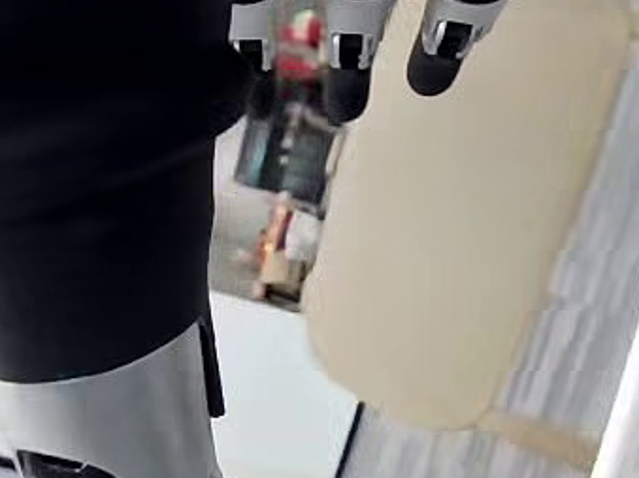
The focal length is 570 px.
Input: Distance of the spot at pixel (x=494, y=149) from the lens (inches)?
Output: ~18.4 inches
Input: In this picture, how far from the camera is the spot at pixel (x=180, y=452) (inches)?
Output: ~2.9 inches
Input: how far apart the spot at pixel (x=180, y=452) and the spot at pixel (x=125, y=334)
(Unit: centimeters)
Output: ~2.1 centimeters
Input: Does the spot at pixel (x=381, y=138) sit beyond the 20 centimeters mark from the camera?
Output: yep
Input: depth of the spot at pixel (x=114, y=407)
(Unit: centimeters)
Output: ~6.6 centimeters
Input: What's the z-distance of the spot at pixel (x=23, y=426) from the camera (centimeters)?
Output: ~6.6 centimeters
